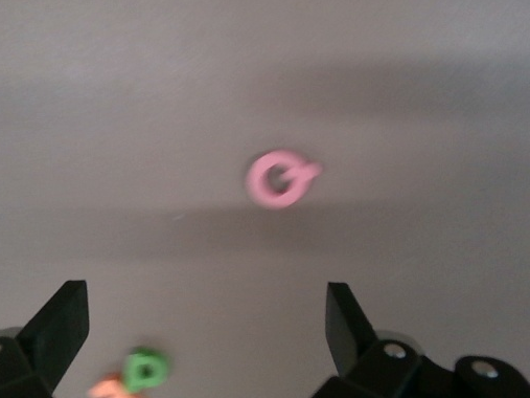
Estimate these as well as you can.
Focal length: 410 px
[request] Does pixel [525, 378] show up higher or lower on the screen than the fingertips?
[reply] lower
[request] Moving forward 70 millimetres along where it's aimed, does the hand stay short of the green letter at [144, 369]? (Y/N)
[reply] Y
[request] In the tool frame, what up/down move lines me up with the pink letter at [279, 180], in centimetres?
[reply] up: 3.8 centimetres
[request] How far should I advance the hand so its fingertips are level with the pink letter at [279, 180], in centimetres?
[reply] ~8.1 centimetres
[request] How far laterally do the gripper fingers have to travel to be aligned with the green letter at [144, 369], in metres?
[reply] left: 0.050 metres
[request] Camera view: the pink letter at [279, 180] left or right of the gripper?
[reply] right
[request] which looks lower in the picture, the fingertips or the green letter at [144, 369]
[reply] the green letter at [144, 369]
